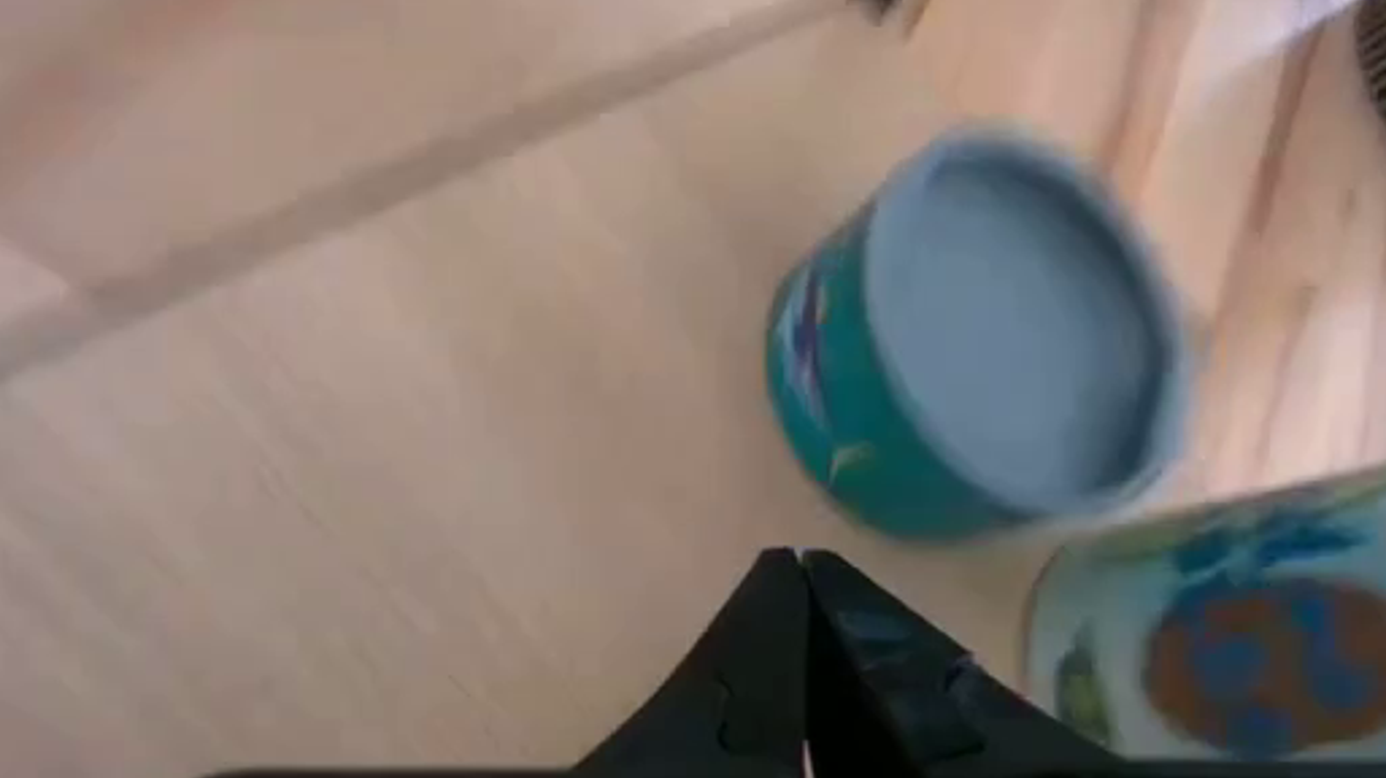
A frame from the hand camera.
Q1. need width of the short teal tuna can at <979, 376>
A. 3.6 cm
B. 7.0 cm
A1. B.

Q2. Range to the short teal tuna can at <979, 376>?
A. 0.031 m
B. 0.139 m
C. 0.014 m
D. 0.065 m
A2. B.

